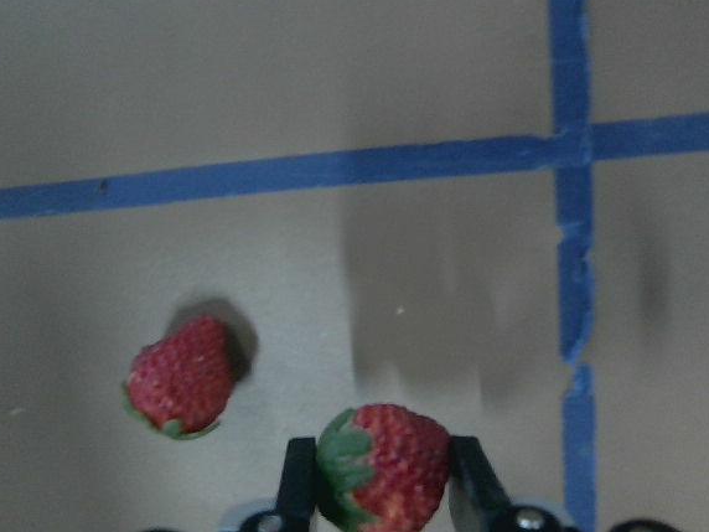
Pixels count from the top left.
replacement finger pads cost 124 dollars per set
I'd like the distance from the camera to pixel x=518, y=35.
That's 15.2cm.

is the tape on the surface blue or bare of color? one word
Blue

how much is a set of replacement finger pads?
124 dollars

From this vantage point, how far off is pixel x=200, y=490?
Close to 19.8cm.

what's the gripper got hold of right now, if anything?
a red strawberry

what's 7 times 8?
7 times 8 is 56.

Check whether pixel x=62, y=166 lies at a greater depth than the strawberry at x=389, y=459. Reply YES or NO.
YES

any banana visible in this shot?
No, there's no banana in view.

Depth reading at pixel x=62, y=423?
Depth: 19.9cm.

